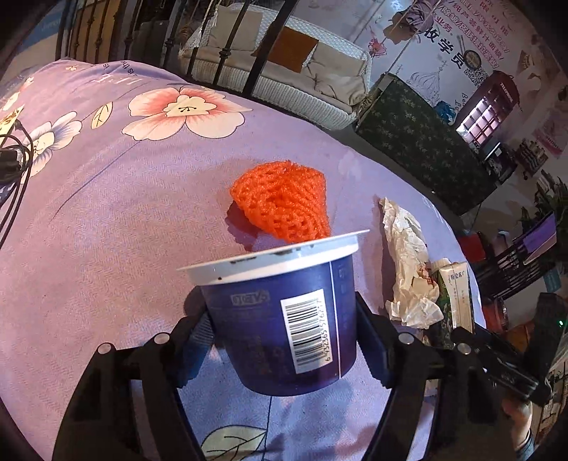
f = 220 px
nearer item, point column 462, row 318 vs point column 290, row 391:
Point column 290, row 391
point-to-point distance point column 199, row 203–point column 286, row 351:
13 cm
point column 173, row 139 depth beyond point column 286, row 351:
11 cm
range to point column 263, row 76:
89 cm
